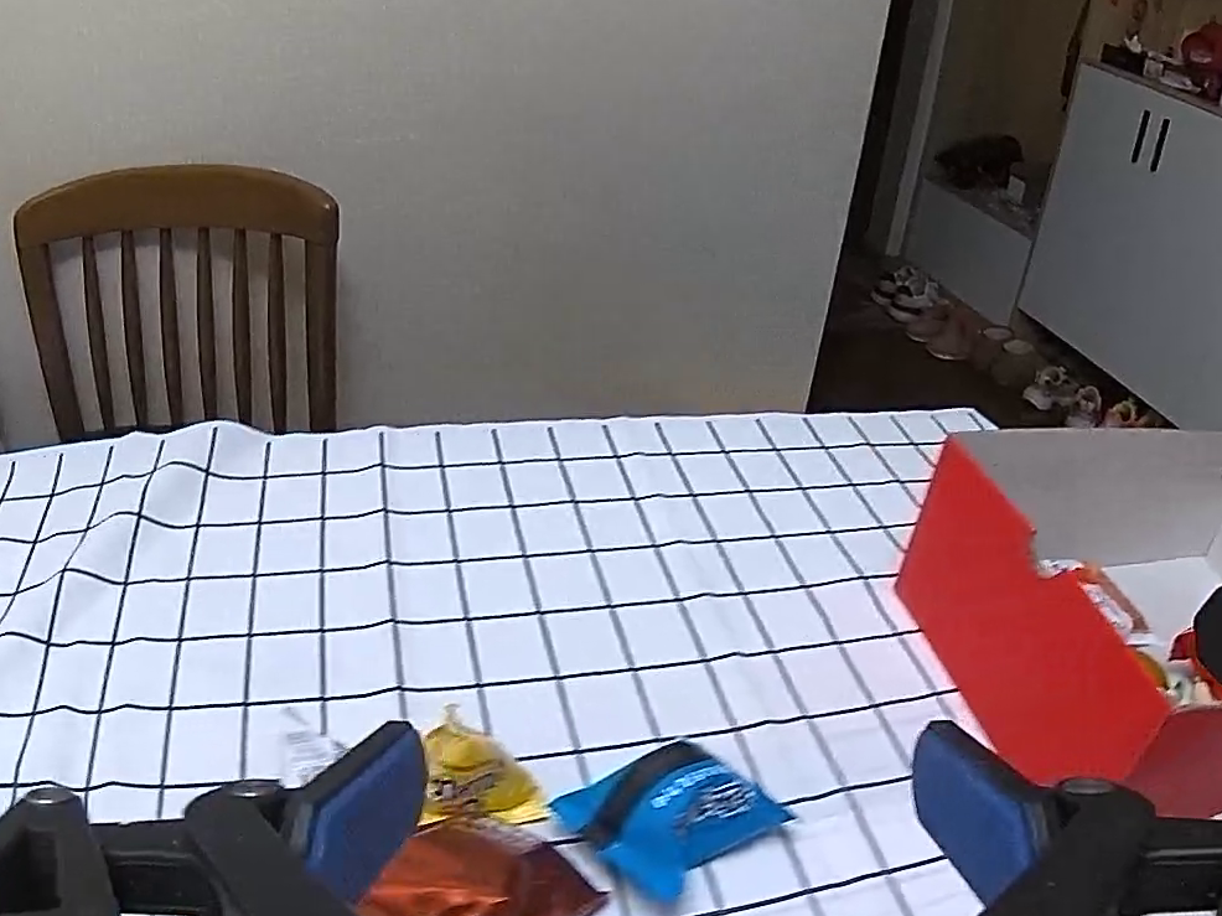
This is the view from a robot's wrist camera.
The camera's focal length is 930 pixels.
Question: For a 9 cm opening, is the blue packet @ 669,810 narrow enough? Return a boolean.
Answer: true

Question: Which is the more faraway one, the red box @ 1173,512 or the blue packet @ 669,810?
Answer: red box

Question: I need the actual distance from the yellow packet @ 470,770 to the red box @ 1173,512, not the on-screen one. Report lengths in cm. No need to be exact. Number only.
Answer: 48

